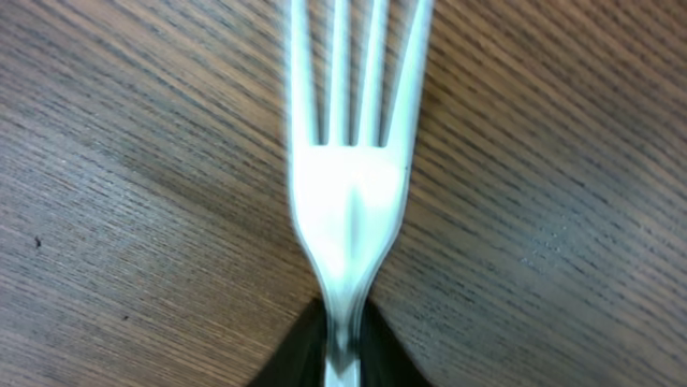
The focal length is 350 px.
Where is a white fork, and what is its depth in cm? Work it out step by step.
Location: (349, 178)
Opposite edges: (288, 184), (406, 196)
Span in pixels = sqrt((406 - 288)**2 + (196 - 184)**2) = 119 px
Real span ~ 2.9 cm
Depth = focal length * real span / span in pixels = 350 * 2.9 / 119 = 8.5 cm
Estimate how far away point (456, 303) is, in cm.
9.7
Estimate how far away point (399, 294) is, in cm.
9.6
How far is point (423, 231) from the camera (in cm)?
8.9
